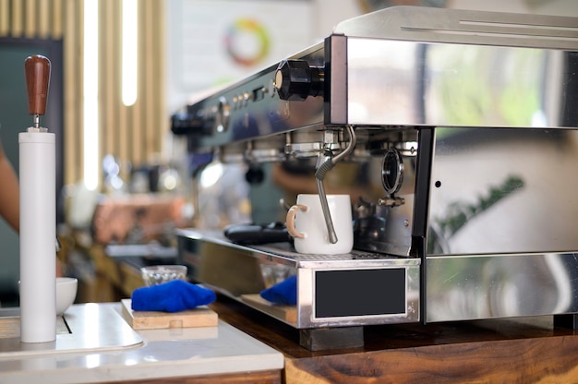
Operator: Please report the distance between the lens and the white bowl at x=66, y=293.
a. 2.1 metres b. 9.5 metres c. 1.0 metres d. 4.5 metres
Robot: a
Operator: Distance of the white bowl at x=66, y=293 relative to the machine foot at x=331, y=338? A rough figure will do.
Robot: 0.5 metres
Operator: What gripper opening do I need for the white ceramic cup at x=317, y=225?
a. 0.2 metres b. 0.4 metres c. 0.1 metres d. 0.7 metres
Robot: c
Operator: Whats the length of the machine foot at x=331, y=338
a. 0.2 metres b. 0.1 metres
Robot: b
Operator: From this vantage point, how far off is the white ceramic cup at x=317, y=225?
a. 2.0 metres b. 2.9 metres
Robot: a
